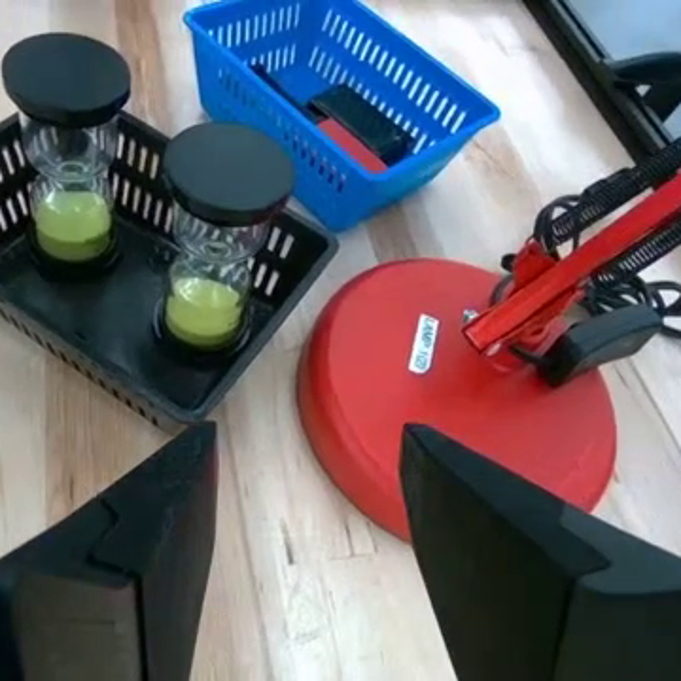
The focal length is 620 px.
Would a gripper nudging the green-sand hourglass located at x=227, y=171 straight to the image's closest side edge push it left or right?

left

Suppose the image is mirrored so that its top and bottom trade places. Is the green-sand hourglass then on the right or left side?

left

